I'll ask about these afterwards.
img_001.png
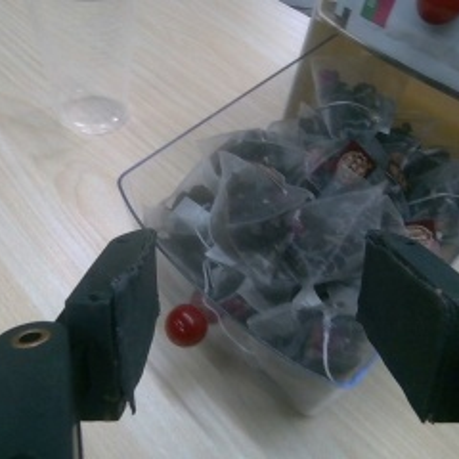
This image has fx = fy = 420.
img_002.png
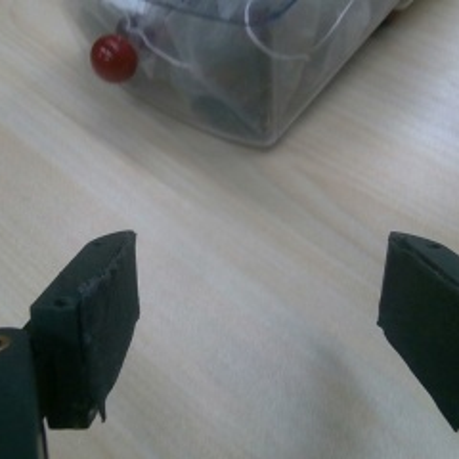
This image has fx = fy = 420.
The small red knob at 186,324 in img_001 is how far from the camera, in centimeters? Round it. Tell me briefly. Approximately 16 cm.
